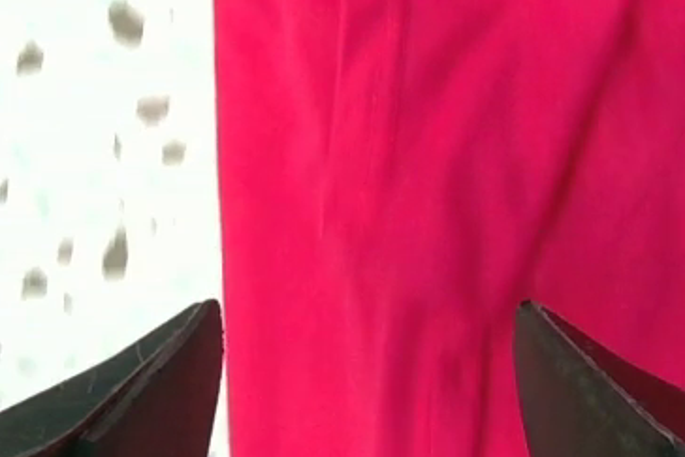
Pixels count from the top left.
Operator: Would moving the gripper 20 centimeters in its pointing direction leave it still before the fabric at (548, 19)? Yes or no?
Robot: no
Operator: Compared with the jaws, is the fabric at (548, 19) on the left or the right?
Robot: I'm going with right.
